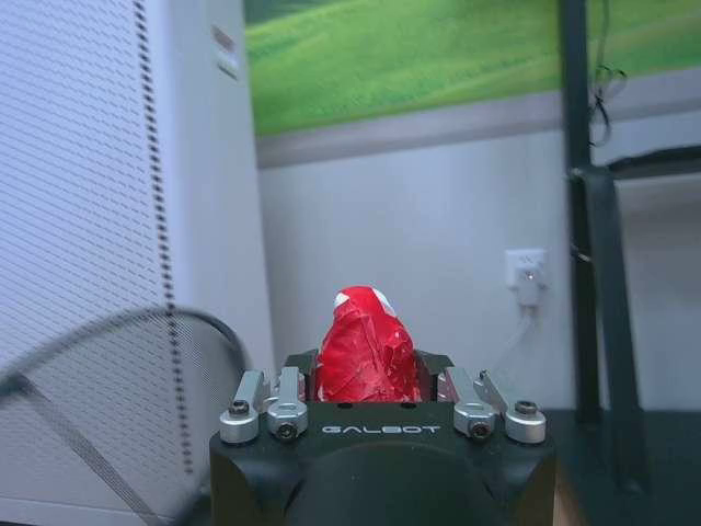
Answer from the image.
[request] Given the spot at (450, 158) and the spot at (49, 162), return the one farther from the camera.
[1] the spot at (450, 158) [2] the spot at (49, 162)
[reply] 1
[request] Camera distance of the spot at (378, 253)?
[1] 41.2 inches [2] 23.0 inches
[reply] 1
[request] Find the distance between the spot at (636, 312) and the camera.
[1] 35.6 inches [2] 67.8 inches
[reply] 1
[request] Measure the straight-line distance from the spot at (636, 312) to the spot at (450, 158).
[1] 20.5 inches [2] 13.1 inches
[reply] 1
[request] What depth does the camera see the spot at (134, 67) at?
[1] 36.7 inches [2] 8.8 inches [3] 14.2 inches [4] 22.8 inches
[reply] 4
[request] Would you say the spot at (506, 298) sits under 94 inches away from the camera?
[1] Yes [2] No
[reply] 1
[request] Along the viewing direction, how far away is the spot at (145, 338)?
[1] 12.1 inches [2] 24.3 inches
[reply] 2
